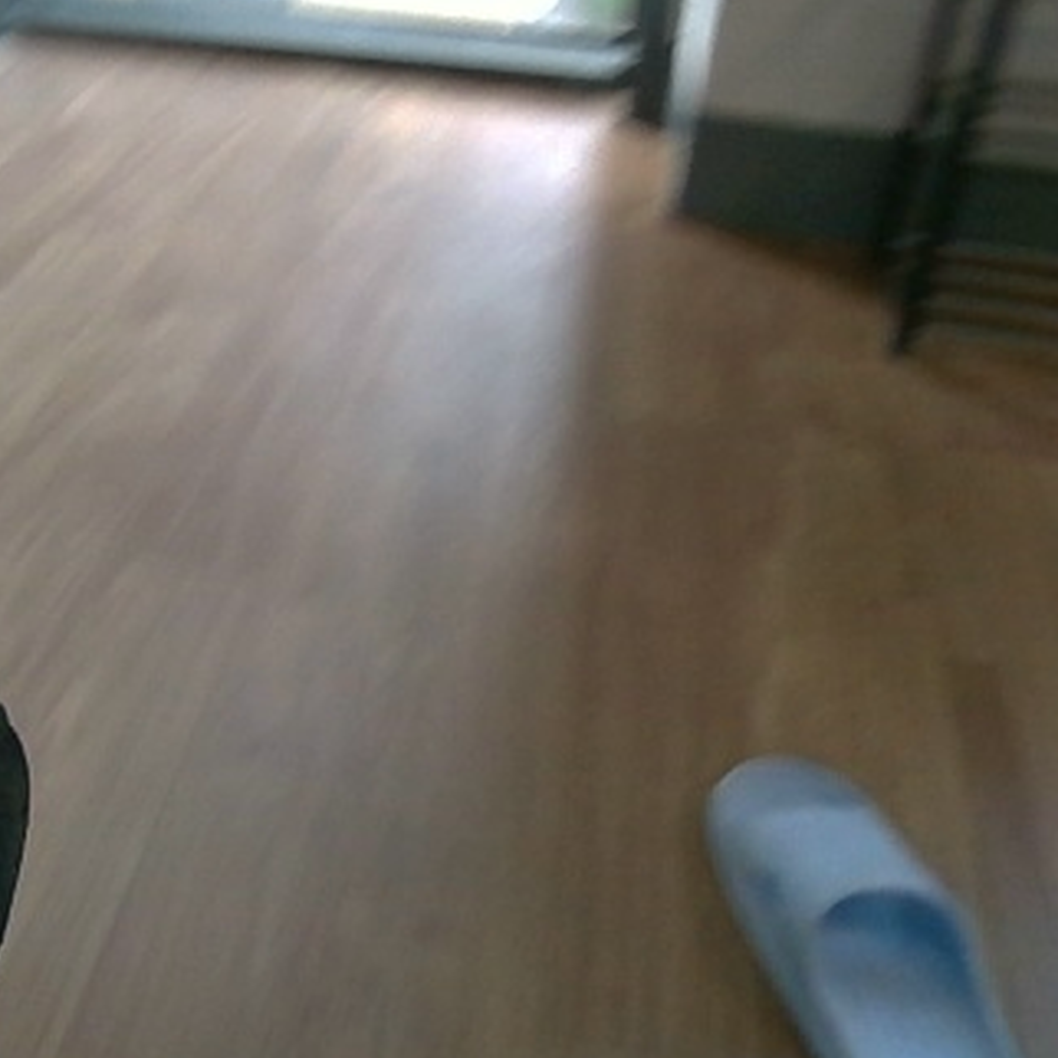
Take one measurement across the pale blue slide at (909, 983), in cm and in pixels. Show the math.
Physical span: about 9.0 cm
Endpoints: (807, 1040), (977, 946)
Span in the image = sqrt((977 - 807)^2 + (1040 - 946)^2) = 194 px
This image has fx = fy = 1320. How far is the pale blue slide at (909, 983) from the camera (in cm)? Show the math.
Depth = focal length * physical span / span in the image = 1320 * 9.0 / 194 = 61.2 cm
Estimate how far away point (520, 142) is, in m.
1.401
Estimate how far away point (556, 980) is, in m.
0.612
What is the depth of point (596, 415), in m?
0.964
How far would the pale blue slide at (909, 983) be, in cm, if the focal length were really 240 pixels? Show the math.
Depth = focal length * physical span / span in the image = 240 * 9.0 / 194 = 11.1 cm
